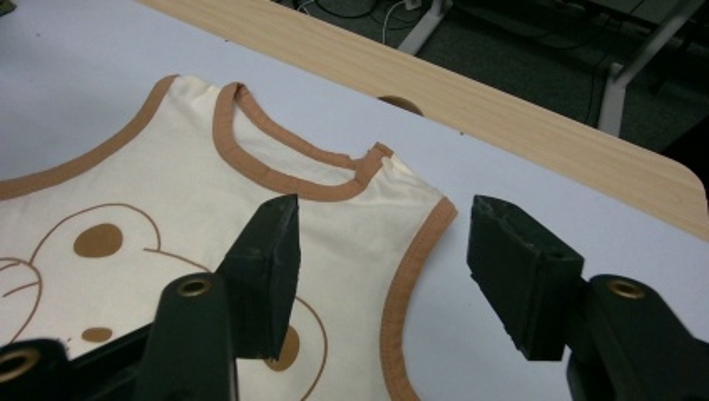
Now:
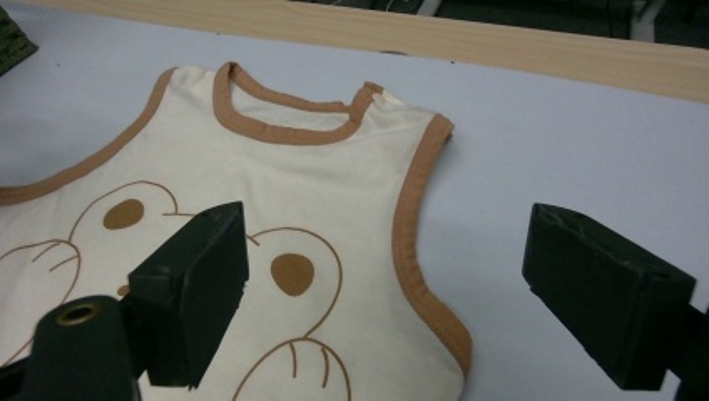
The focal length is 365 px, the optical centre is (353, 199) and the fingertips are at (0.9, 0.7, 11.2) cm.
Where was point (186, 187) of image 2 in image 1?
[173, 222]
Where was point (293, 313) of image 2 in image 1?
[273, 390]
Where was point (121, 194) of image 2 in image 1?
[97, 216]
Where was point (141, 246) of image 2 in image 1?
[116, 284]
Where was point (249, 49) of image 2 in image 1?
[257, 67]
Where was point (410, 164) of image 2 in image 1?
[409, 245]
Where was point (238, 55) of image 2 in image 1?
[243, 72]
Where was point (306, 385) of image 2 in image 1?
out of view
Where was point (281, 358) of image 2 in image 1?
out of view
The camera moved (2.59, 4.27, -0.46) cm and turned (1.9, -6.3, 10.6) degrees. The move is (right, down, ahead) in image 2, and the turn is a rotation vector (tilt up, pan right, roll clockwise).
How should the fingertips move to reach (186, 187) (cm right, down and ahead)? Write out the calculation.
Match in image 1: (173, 222)
Lens distortion: small
Corrected for the turn = (173, 222) rotated by (-1.9, 6.3, -10.6) degrees = (228, 261)
Parallax in y = 261 - 187 = 74 px
Pixels from centre = 261 - 199 = 62 px
Depth = (focal length × move down - pixels from centre × move ahead) / parallax = (365 × 4.27 - 62 × (-0.46)) / 74 = (1558.55 - (-28.52)) / 74 = 1587.07 / 74 = 21.4 cm
Right of the camera = (x - centre x) × depth / focal length = (186 - 353) × 21.4 / 365 = -9.8 cm
Down from the camera = (y - centre y) × depth / focal length = (187 - 199) × 21.4 / 365 = -0.7 cm
From the fingertips = (right, down, depth) - fingertips = (-9.8, -0.7, 21.4) - (0.9, 0.7, 11.2) = (-10.7, -1.4, 10.2) cm
If I closed now, would that point be between the fingertips? no
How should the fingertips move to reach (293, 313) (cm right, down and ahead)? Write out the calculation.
Match in image 1: (273, 390)
Lens distortion: small
Corrected for the turn = (273, 390) rotated by (-1.9, 6.3, -10.6) degrees = (350, 411)
Parallax in y = 411 - 313 = 98 px
Pixels from centre = 411 - 199 = 212 px
Depth = (focal length × move down - pixels from centre × move ahead) / parallax = (365 × 4.27 - 212 × (-0.46)) / 98 = (1558.55 - (-97.52)) / 98 = 1656.07 / 98 = 16.9 cm
Right of the camera = (x - centre x) × depth / focal length = (293 - 353) × 16.9 / 365 = -2.8 cm
Down from the camera = (y - centre y) × depth / focal length = (313 - 199) × 16.9 / 365 = 5.3 cm
From the fingertips = (right, down, depth) - fingertips = (-2.8, 5.3, 16.9) - (0.9, 0.7, 11.2) = (-3.7, 4.6, 5.7) cm
If I closed now, would that point be between the fingertips? no
